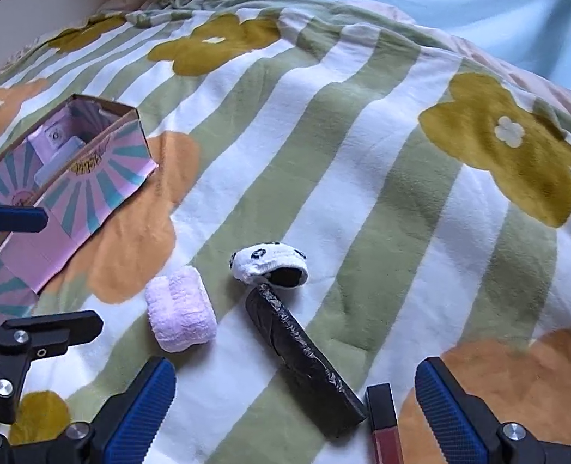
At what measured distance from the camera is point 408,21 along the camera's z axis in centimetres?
48.7

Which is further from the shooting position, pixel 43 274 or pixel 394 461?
pixel 43 274

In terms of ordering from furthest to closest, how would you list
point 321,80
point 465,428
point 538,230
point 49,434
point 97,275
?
point 321,80
point 97,275
point 538,230
point 49,434
point 465,428

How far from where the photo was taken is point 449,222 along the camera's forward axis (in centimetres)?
27.6

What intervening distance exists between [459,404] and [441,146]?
0.977ft

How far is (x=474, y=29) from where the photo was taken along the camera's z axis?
604 millimetres

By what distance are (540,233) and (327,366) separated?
9.20 inches

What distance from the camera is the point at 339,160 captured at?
33.8cm

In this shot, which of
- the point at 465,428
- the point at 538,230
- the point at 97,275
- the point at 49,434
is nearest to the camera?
the point at 465,428

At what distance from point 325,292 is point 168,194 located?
20.0cm

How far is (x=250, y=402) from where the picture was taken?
225 mm

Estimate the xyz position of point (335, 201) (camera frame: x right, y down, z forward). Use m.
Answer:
(0.048, -0.030, 0.318)

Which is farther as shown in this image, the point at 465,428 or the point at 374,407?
the point at 374,407

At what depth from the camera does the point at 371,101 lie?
36.4 centimetres

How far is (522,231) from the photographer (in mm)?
250

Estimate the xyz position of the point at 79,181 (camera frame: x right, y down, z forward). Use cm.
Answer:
(-20.3, -5.6, 28.3)

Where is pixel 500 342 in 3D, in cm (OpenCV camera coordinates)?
(18.0, 8.7, 22.4)

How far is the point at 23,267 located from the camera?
0.251 meters

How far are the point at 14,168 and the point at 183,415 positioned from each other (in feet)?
1.195

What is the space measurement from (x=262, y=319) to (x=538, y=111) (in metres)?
0.461

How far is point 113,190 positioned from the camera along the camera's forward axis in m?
0.327

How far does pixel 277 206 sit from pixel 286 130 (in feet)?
0.341

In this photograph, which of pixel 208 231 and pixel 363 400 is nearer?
pixel 363 400
